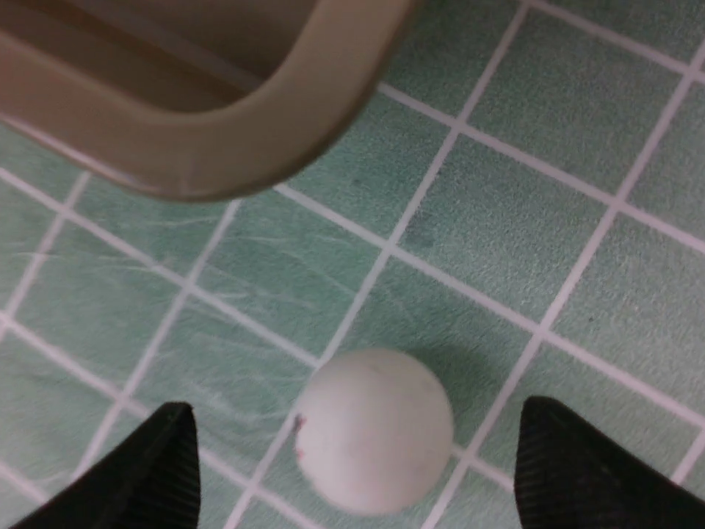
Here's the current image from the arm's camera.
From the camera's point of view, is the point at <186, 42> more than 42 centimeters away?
No.
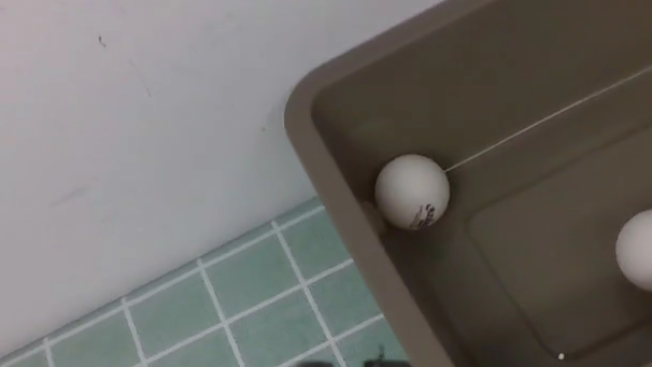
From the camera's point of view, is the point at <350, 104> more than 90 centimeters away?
No.
